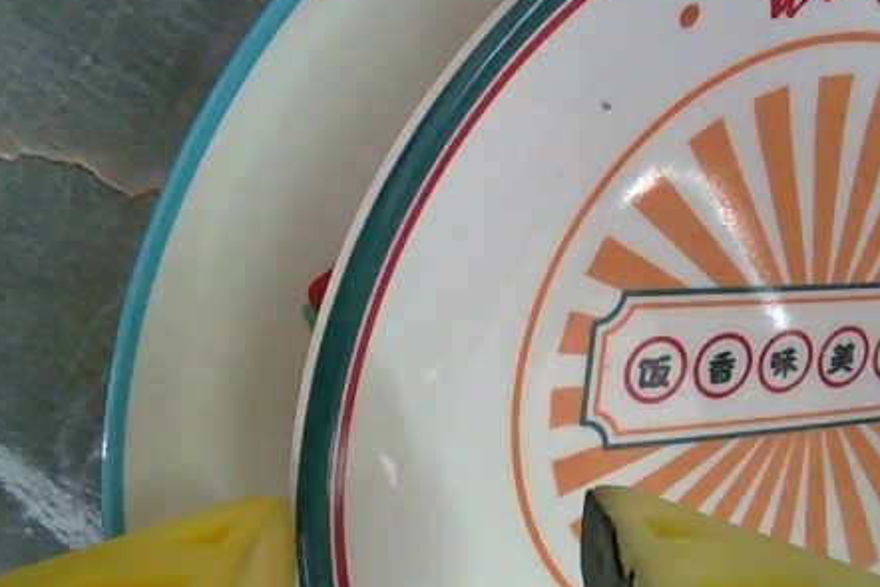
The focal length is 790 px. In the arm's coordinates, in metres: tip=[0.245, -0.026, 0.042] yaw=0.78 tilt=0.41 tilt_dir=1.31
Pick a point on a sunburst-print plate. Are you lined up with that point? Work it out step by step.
Sunburst-print plate: at (711, 239)
Going straight down, the gripper lands at: (399, 473)
Offset right in the image ~ 0.052 m
Offset up in the image ~ 0.027 m
Image right, in the arm's axes = (cos(yaw), sin(yaw)) = (cos(0.78), sin(0.78)) = (0.711, 0.703)
Image up, in the arm's axes = (-sin(yaw), cos(yaw)) = (-0.703, 0.711)
Move = offset right * image right + offset up * image up = 0.052 * (0.711, 0.703) + 0.027 * (-0.703, 0.711) = (0.018, 0.056) m
Target = tip + move = (0.245, -0.026) + (0.018, 0.056) = (0.263, 0.030) m
Distance to move = sqrt(0.018**2 + 0.056**2) = 0.059 m
Lined up (within 0.02 m)? 0.059 >= 0.02, so no
